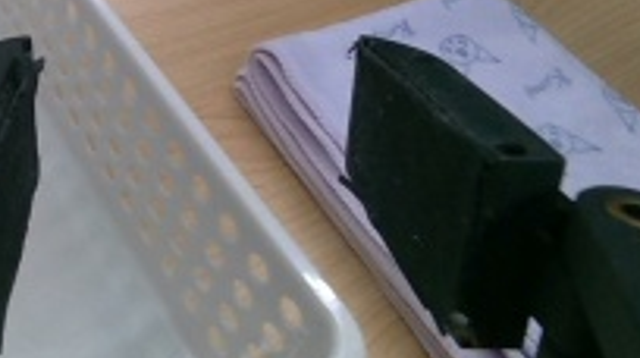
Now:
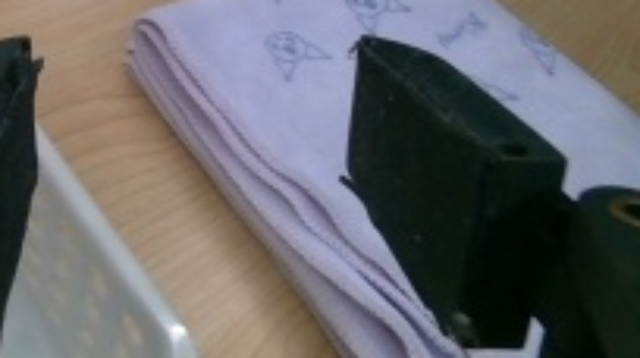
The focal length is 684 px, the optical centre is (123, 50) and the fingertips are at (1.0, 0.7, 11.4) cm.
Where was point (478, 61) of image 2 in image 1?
[562, 112]
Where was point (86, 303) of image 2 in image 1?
[235, 289]
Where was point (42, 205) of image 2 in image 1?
[195, 198]
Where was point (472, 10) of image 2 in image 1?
[557, 66]
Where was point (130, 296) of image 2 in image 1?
[294, 280]
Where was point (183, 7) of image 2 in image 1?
[293, 41]
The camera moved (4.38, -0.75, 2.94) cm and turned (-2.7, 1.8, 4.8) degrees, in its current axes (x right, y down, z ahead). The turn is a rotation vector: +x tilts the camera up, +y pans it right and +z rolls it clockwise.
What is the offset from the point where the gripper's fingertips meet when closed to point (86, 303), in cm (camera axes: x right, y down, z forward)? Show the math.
In image 1: (235, 289)
Lens distortion: small
Corrected for the turn = (235, 289) rotated by (2.7, -1.8, -4.8) degrees = (229, 243)
Shift in x = 229 − 86 = 143 px
Pixels from centre = 229 − 123 = 106 px
Depth = (focal length × move right − pixels from centre × move ahead) / shift = (684 × 4.38 − 106 × 2.94) / 143 = (2995.92 − 311.64) / 143 = 2684.28 / 143 = 18.8 cm
Right of the camera = (x − centre x) × depth / focal length = (86 − 123) × 18.8 / 684 = -1.0 cm
Down from the camera = (y − centre y) × depth / focal length = (303 − 50) × 18.8 / 684 = 7.0 cm
From the fingertips = (right, down, depth) − fingertips = (-1.0, 7.0, 18.8) − (1.0, 0.7, 11.4) = (-2.0, 6.3, 7.4) cm
Between the fingers? no
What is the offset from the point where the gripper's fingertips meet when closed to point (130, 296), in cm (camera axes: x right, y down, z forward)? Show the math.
In image 1: (294, 280)
Lens distortion: small
Corrected for the turn = (294, 280) rotated by (2.7, -1.8, -4.8) degrees = (286, 229)
Shift in x = 286 − 130 = 156 px
Pixels from centre = 286 − 123 = 163 px
Depth = (focal length × move right − pixels from centre × move ahead) / shift = (684 × 4.38 − 163 × 2.94) / 156 = (2995.92 − 479.22) / 156 = 2516.7 / 156 = 16.1 cm
Right of the camera = (x − centre x) × depth / focal length = (130 − 123) × 16.1 / 684 = 0.2 cm
Down from the camera = (y − centre y) × depth / focal length = (296 − 50) × 16.1 / 684 = 5.8 cm
From the fingertips = (right, down, depth) − fingertips = (0.2, 5.8, 16.1) − (1.0, 0.7, 11.4) = (-0.8, 5.1, 4.7) cm
Between the fingers? no
